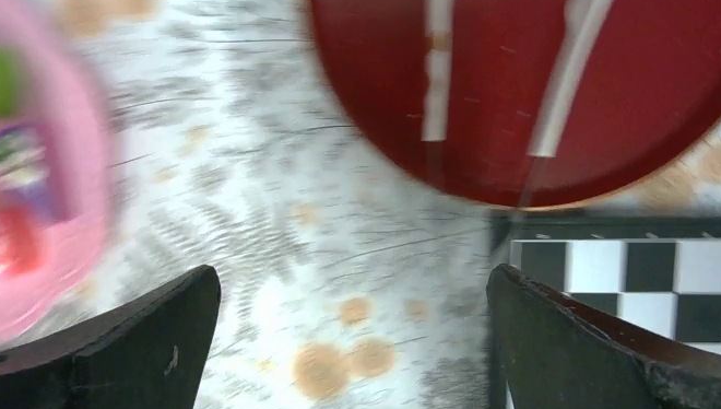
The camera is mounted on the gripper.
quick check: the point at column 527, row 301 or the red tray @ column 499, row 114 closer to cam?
the point at column 527, row 301

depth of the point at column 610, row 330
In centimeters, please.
roughly 9.2 cm

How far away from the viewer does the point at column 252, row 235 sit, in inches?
roughly 13.7 in

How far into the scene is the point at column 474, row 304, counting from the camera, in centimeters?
roughly 34.4 cm

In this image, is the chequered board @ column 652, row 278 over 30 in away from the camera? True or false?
false

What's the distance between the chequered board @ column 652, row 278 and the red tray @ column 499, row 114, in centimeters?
roughly 15.0 cm

